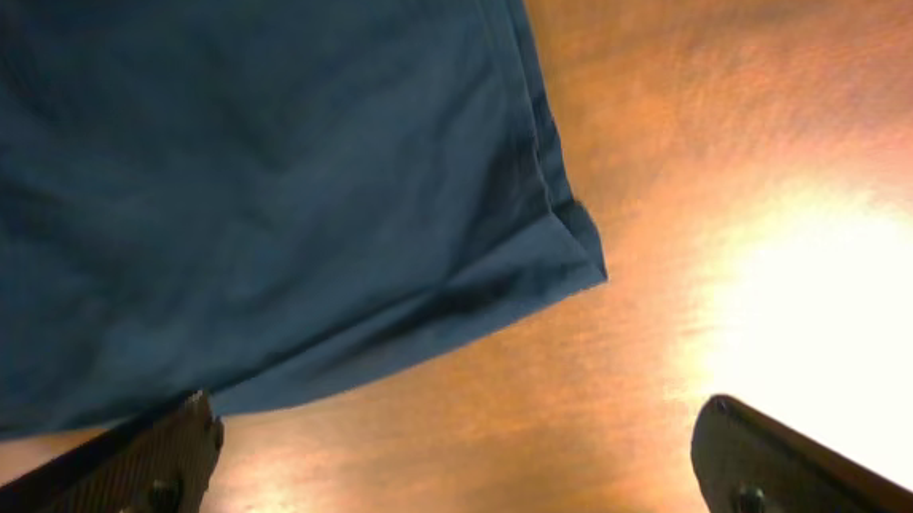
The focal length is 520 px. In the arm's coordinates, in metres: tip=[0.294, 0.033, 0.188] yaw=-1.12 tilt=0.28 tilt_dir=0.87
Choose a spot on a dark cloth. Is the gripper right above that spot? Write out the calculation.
Dark cloth: at (265, 209)
Spot straight below the gripper: (496, 237)
Error right in the picture ≈ -0.130 m
Error up in the picture ≈ 0.011 m
Picture right, in the arm's axes = (cos(yaw), sin(yaw)) = (cos(-1.12), sin(-1.12)) = (0.436, -0.900)
Picture up, in the arm's axes = (-sin(yaw), cos(yaw)) = (0.900, 0.436)
Move = error right × picture right + error up × picture up = -0.130 × (0.436, -0.900) + 0.011 × (0.900, 0.436) = (-0.047, 0.122) m
New position = tip + move = (0.294, 0.033) + (-0.047, 0.122) = (0.247, 0.155) m
Length of the move = √((-0.047)² + 0.122²) = 0.131 m
Lined up (within 0.02 m)? 0.131 ≥ 0.02, so no
